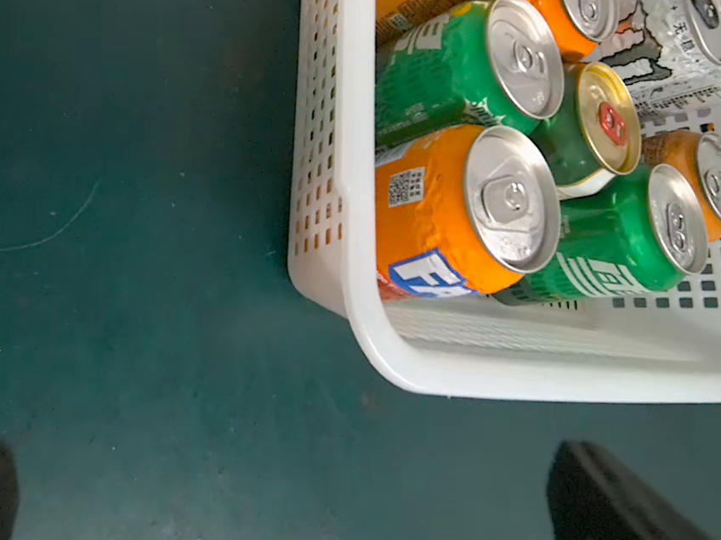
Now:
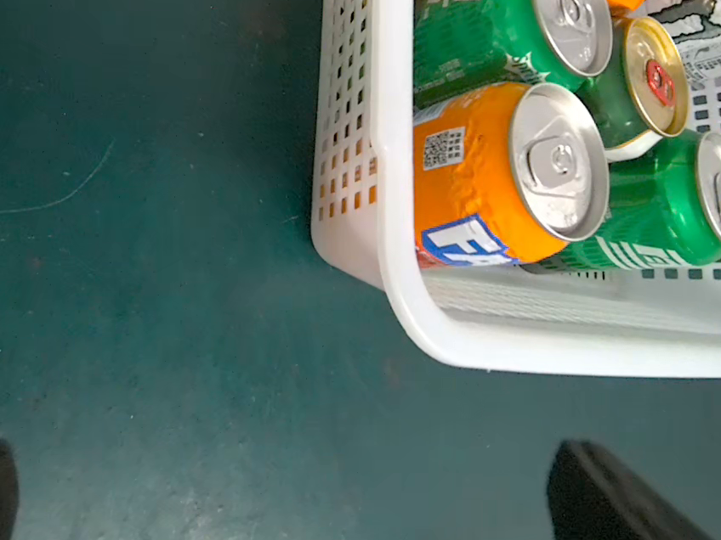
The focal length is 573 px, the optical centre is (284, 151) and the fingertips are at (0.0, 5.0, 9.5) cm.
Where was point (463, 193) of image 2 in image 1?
[424, 229]
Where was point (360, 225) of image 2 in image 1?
[330, 260]
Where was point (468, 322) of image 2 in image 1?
[431, 350]
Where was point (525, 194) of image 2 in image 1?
[479, 229]
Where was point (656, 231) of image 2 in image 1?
[618, 260]
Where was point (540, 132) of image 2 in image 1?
[493, 171]
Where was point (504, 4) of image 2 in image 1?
[461, 53]
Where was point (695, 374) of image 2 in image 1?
[656, 399]
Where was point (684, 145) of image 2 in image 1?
[637, 182]
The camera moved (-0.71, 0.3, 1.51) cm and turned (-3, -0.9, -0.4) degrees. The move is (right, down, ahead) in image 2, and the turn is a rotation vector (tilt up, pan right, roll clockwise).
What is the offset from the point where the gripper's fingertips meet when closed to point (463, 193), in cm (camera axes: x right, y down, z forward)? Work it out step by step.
Match in image 1: (424, 229)
Lens distortion: small
With the camera's turn undone = (424, 229) rotated by (3, 0.9, 0.4) degrees = (432, 200)
Disparity in x = 432 − 463 = -31 px
Pixels from centre = 432 − 284 = 148 px
Depth = (focal length × move right − pixels from centre × move ahead) / disparity = (573 × (-0.71) − 148 × 1.51) / (-31) = (-406.83 − 223.48) / (-31) = -630.31 / (-31) = 20.3 cm
Right of the camera = (x − centre x) × depth / focal length = (463 − 284) × 20.3 / 573 = 6.3 cm
Down from the camera = (y − centre y) × depth / focal length = (193 − 151) × 20.3 / 573 = 1.5 cm
From the fingertips = (right, down, depth) − fingertips = (6.3, 1.5, 20.3) − (0.0, 5.0, 9.5) = (6.3, -3.5, 10.8) cm
Between the fingers? no
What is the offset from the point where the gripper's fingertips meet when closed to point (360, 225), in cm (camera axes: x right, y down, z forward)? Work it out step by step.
Match in image 1: (330, 260)
Lens distortion: small
With the camera's turn undone = (330, 260) rotated by (3, 0.9, 0.4) degrees = (338, 230)
Disparity in x = 338 − 360 = -22 px
Pixels from centre = 338 − 284 = 54 px
Depth = (focal length × move right − pixels from centre × move ahead) / disparity = (573 × (-0.71) − 54 × 1.51) / (-22) = (-406.83 − 81.54) / (-22) = -488.37 / (-22) = 22.2 cm
Right of the camera ≈ 3.0 cm
Down from the camera ≈ 2.7 cm
From the fingertips = (right, down, depth) − fingertips = (3.0, 2.7, 22.2) − (0.0, 5.0, 9.5) = (3.0, -2.3, 12.7) cm
Between the fingers? no
